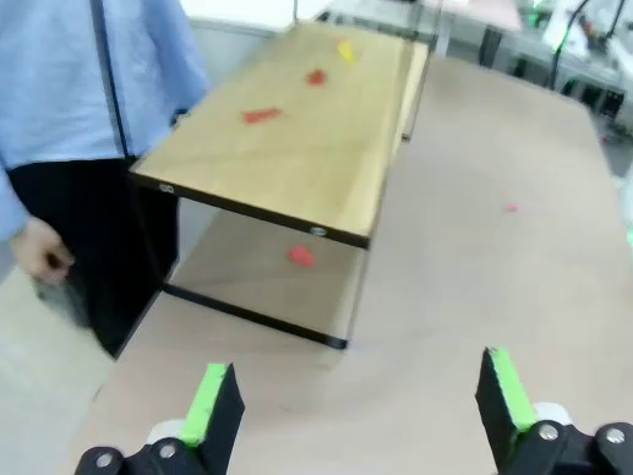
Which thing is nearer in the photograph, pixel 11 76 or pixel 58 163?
pixel 11 76

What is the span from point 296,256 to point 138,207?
0.200 m

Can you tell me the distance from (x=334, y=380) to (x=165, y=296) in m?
0.198

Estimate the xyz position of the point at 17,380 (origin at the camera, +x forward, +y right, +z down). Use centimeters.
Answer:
(105.4, -88.3, 42.2)

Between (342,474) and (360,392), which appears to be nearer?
(342,474)

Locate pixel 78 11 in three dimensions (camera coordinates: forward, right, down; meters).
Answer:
(0.421, -0.280, -0.264)

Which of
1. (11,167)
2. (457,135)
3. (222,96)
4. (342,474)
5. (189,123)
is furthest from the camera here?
(457,135)

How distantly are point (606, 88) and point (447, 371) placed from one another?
1799 mm

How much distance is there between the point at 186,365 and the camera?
403mm

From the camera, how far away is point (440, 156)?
26.37 inches

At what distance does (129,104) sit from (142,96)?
0.028 meters

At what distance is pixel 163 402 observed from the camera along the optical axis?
374 millimetres

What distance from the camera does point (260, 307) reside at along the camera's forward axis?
1.497ft

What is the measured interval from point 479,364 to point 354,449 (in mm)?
163

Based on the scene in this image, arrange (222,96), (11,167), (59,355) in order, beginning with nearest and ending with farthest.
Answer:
(222,96), (11,167), (59,355)

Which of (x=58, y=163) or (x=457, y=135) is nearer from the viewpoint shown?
(x=58, y=163)

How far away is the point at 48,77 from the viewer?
444mm

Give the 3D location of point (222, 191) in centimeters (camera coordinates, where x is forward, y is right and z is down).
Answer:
(33.4, -7.2, -3.5)

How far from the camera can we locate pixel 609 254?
56.3cm

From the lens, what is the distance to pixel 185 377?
395 mm

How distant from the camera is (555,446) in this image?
8.2cm

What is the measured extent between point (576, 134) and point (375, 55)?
535 millimetres

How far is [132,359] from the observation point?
0.400 meters
